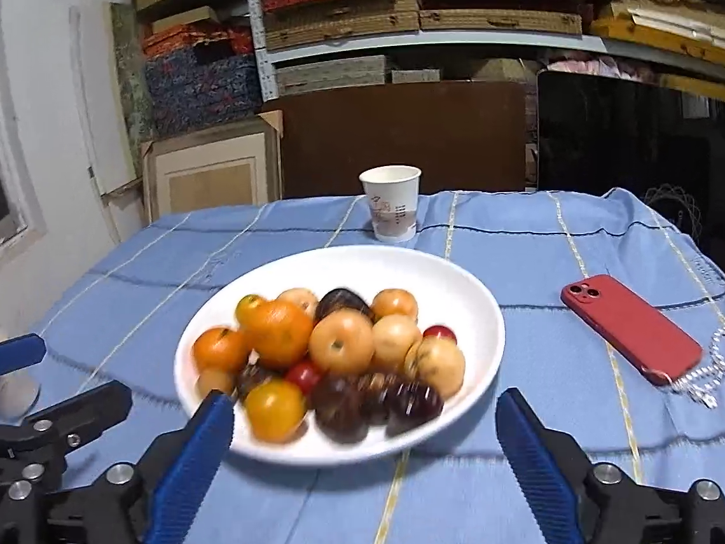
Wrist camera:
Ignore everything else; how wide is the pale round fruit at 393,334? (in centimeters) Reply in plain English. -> The width of the pale round fruit at 393,334 is 2.8 centimeters.
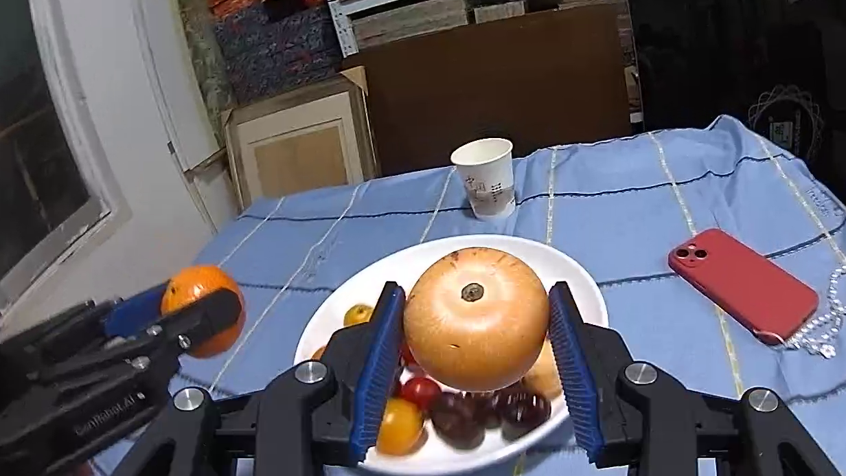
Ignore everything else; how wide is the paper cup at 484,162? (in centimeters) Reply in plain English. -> The width of the paper cup at 484,162 is 5.9 centimeters.
